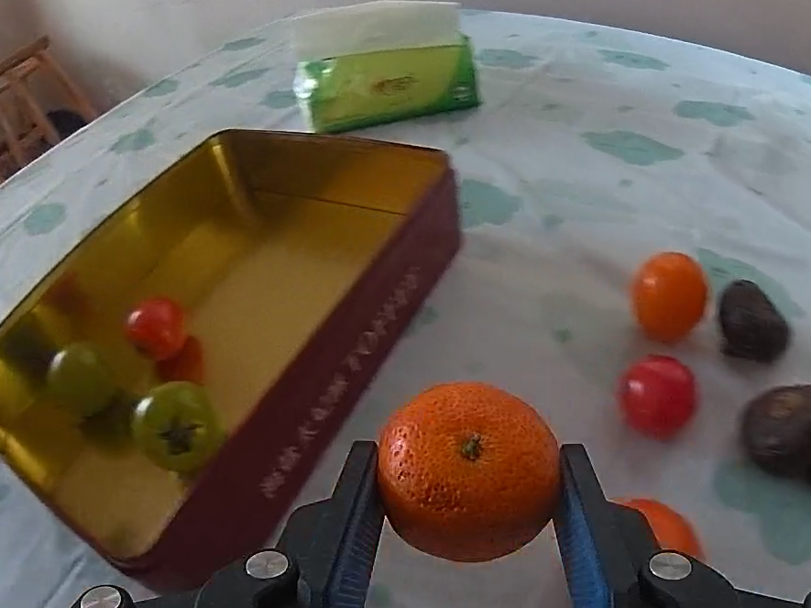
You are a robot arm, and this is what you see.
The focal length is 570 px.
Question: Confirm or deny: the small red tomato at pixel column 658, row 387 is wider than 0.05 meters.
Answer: No

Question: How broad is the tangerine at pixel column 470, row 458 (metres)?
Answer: Around 0.035 meters across.

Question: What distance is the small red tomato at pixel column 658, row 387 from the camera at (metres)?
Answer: About 0.196 meters from the camera.

